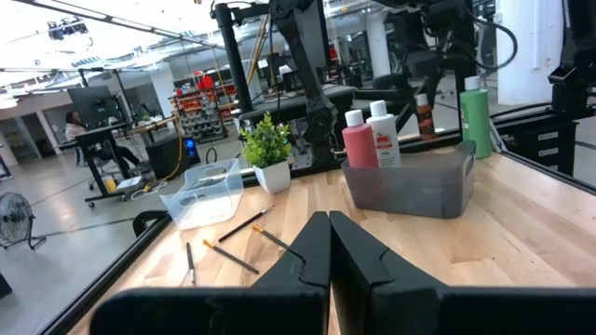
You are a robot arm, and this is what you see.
Prompt: Which is horizontally closer to the right edge of the image, the red bottle at (358, 139) or the green bottle at (475, 97)?
Response: the green bottle

Prompt: A cursor meant for the green bottle at (475, 97) was placed on the white bottle at (382, 121) by mistake. Which direction, as seen in this photo, corrects it: right or left?
Response: right

